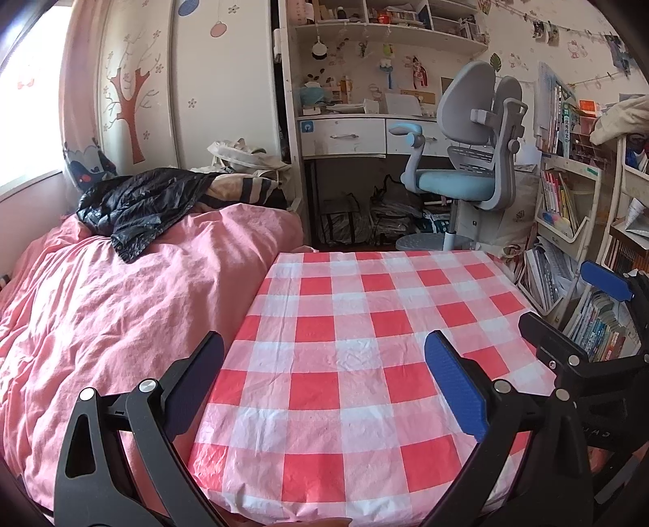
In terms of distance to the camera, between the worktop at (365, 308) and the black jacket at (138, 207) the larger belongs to the black jacket.
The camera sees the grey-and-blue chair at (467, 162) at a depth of 68.3 centimeters.
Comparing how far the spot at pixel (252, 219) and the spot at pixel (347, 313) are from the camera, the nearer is the spot at pixel (347, 313).
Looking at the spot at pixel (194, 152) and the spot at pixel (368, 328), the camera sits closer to the spot at pixel (368, 328).
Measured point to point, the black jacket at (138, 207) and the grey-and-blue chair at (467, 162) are 107.9 centimeters apart.
